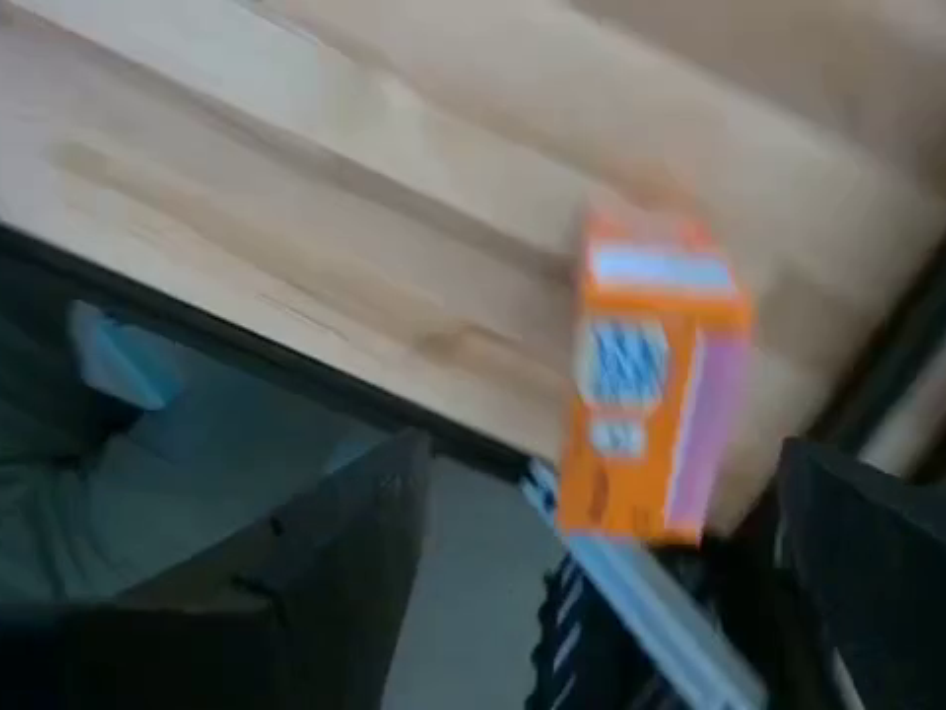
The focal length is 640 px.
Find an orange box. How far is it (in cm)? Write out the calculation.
Location: (667, 314)
Edge pixels: (576, 366), (742, 382)
Size in the image = √((742 - 576)² + (382 - 366)²) = 167 px
True size ≈ 4.3 cm
Distance from the camera = focal length · true size / size in the image = 640 · 4.3 / 167 = 16.5 cm
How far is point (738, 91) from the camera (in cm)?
24.7
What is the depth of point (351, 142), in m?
0.28
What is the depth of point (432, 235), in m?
0.29
